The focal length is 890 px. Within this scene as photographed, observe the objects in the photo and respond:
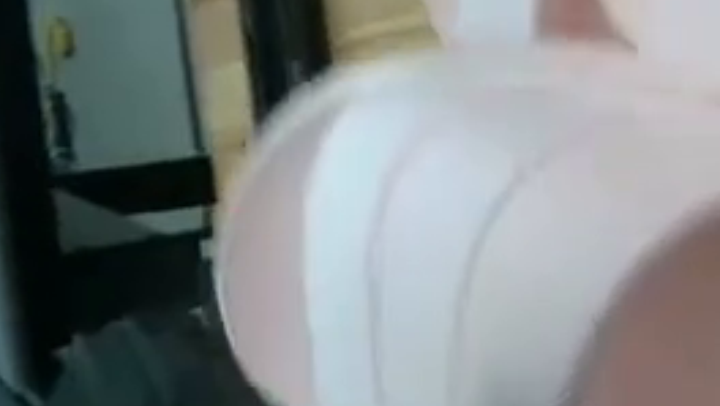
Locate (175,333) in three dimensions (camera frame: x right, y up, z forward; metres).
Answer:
(-0.110, -0.079, 0.533)

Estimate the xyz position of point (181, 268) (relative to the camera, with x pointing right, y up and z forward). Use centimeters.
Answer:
(-17.4, -6.6, 87.8)

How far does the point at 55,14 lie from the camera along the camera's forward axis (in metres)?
3.476

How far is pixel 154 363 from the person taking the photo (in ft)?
1.673

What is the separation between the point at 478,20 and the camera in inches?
15.22

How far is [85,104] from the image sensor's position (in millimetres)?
3378

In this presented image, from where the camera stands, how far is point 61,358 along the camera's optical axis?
81.1cm

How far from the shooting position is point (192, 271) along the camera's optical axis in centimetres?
88.3

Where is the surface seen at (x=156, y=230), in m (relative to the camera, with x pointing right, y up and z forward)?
(-0.202, -0.029, 0.903)

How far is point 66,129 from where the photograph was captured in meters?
3.605

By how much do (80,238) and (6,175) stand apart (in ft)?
0.341

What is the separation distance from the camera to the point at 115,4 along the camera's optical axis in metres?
2.996

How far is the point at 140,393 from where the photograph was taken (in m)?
0.500
